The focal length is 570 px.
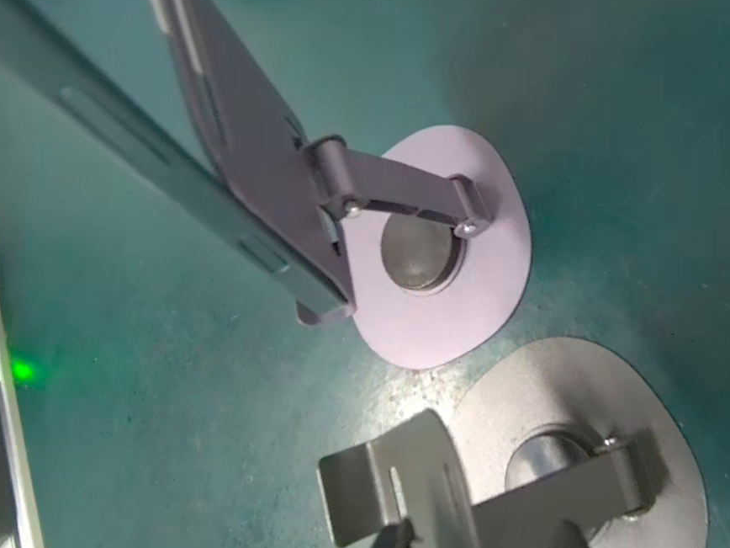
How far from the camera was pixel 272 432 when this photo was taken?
26.0cm

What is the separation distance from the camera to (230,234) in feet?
0.345

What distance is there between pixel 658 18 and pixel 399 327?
137mm

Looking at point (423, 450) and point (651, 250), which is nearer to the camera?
point (423, 450)

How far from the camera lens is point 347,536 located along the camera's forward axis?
149 mm

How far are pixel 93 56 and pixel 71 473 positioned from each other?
13.20 inches

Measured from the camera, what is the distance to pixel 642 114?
16.7 cm

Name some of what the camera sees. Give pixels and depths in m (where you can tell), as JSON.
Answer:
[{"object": "lilac stand", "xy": [446, 305], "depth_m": 0.207}, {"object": "empty grey stand", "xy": [397, 480]}]

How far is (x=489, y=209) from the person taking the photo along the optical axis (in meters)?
0.199

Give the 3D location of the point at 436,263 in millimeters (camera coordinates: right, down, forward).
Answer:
(28, -4, 206)

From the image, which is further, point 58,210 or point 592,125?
point 58,210

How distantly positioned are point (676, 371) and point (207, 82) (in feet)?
0.468

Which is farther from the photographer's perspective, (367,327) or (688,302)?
(367,327)

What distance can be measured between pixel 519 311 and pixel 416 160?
7.1 centimetres

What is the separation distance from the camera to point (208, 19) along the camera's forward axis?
0.125m

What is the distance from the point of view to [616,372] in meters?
0.167

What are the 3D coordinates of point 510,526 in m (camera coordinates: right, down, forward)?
(0.036, 0.056, 0.136)

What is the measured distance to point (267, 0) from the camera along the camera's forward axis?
29.1 centimetres
